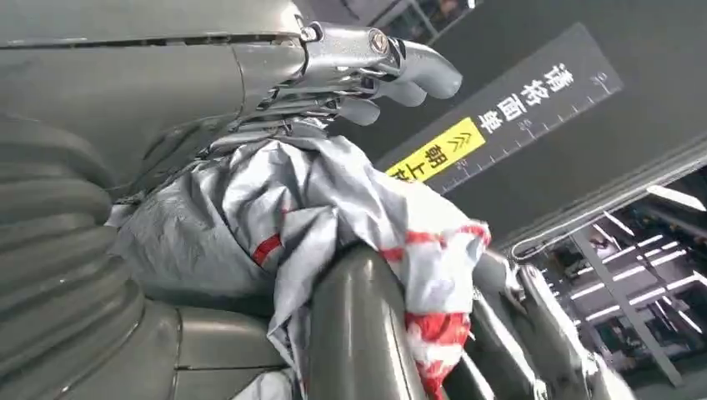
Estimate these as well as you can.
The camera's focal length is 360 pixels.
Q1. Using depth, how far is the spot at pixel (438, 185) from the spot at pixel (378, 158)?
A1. 5.1 cm

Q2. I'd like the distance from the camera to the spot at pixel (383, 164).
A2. 28.7 cm

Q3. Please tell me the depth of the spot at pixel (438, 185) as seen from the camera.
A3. 27.4 cm

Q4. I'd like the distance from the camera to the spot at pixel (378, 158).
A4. 28.8 cm

